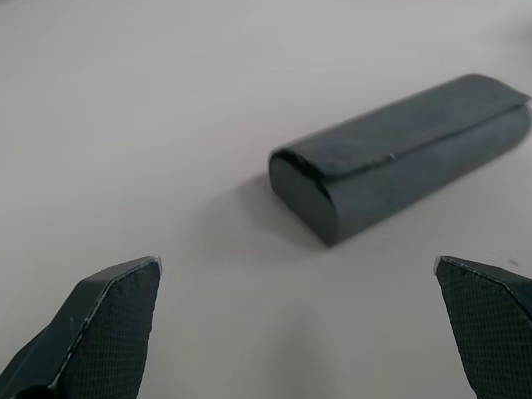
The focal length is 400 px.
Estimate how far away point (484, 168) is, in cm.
24.8
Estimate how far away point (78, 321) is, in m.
0.063
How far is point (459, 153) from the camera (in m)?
0.206
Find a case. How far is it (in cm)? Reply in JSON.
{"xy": [403, 154], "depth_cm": 19.1}
